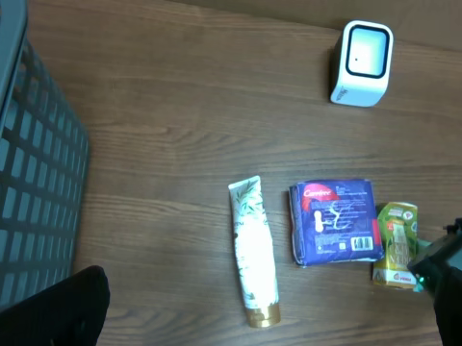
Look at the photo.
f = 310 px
<question>For the next grasp on the basket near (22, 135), shift left or shift right?</question>
<answer>left</answer>
<question>Along the tool's pointing axis, how far past the tip is the basket? (Unit: centimeters)</question>
<answer>19.5cm</answer>
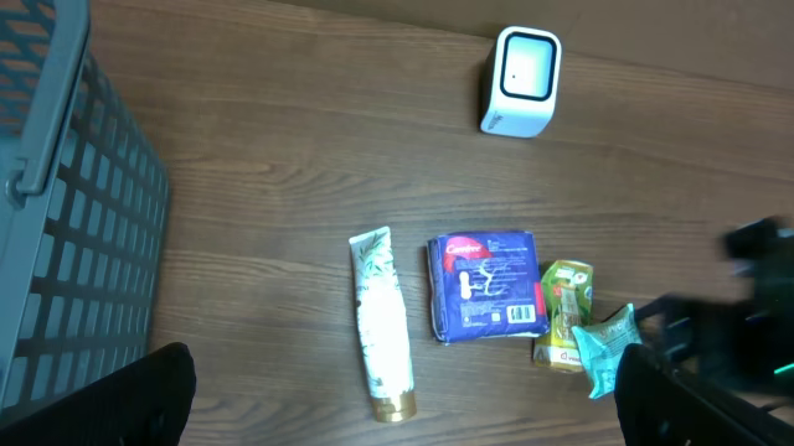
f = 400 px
<question>For the next grasp on the basket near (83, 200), shift left or shift right?</question>
<answer>left</answer>
<question>Along the tool's pointing axis, how far past the tip is the basket? (Unit: centimeters)</question>
<answer>19.0cm</answer>
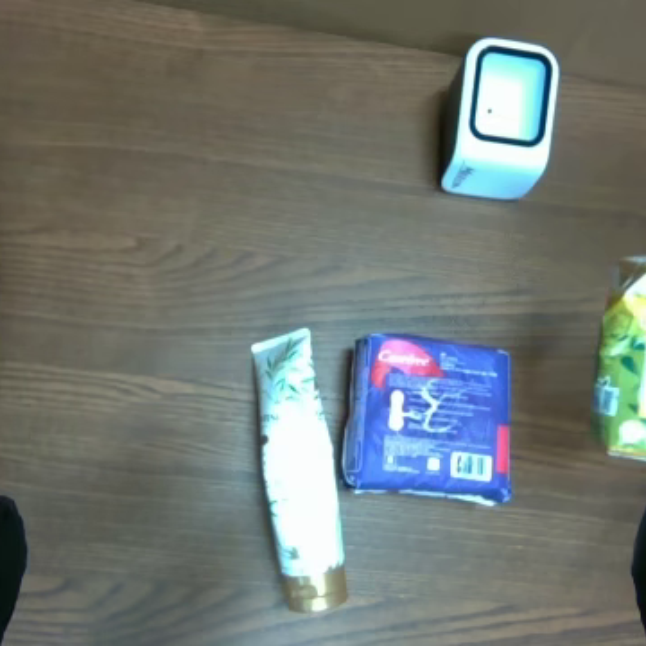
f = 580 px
<question>For the next grasp on the tube, shift left or shift right?</question>
<answer>left</answer>
<question>Along the tool's pointing axis, how far past the tip is the tube? (Unit: centimeters)</question>
<answer>29.5cm</answer>
